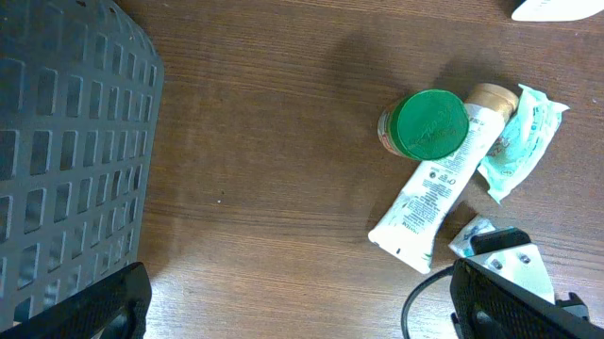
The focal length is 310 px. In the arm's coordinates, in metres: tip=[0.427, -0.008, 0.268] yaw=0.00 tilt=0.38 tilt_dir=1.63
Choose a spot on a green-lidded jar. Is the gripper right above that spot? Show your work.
Green-lidded jar: pixel (422, 123)
Where the gripper would land: (308, 181)
Error right in the image ≈ 0.104 m
Error up in the image ≈ 0.062 m
Image right, in the arm's axes = (cos(yaw), sin(yaw)) = (cos(0.00), sin(0.00)) = (1.000, 0.000)
Image up, in the arm's axes = (-sin(yaw), cos(yaw)) = (0.000, 1.000)
Move = error right * image right + error up * image up = 0.104 * (1.000, 0.000) + 0.062 * (0.000, 1.000) = (0.104, 0.062) m
New position = tip + move = (0.427, -0.008) + (0.104, 0.062) = (0.531, 0.054) m
Distance to move = sqrt(0.104^2 + 0.062^2) = 0.121 m
Lined up (within 0.02 m)? 0.121 >= 0.02, so no
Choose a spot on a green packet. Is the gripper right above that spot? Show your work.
Green packet: pixel (514, 154)
Where the gripper would land: (308, 181)
Error right in the image ≈ 0.217 m
Error up in the image ≈ 0.034 m
Image right, in the arm's axes = (cos(yaw), sin(yaw)) = (cos(0.00), sin(0.00)) = (1.000, 0.000)
Image up, in the arm's axes = (-sin(yaw), cos(yaw)) = (0.000, 1.000)
Move = error right * image right + error up * image up = 0.217 * (1.000, 0.000) + 0.034 * (0.000, 1.000) = (0.217, 0.034) m
New position = tip + move = (0.427, -0.008) + (0.217, 0.034) = (0.644, 0.026) m
Distance to move = sqrt(0.217^2 + 0.034^2) = 0.220 m
Lined up (within 0.02 m)? 0.220 >= 0.02, so no
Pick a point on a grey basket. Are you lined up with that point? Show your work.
Grey basket: pixel (82, 66)
Where the gripper would land: (308, 181)
Error right in the image ≈ -0.150 m
Error up in the image ≈ 0.094 m
Image right, in the arm's axes = (cos(yaw), sin(yaw)) = (cos(0.00), sin(0.00)) = (1.000, 0.000)
Image up, in the arm's axes = (-sin(yaw), cos(yaw)) = (0.000, 1.000)
Move = error right * image right + error up * image up = -0.150 * (1.000, 0.000) + 0.094 * (0.000, 1.000) = (-0.150, 0.094) m
New position = tip + move = (0.427, -0.008) + (-0.150, 0.094) = (0.277, 0.086) m
Distance to move = sqrt((-0.150)^2 + 0.094^2) = 0.177 m
Lined up (within 0.02 m)? 0.177 >= 0.02, so no
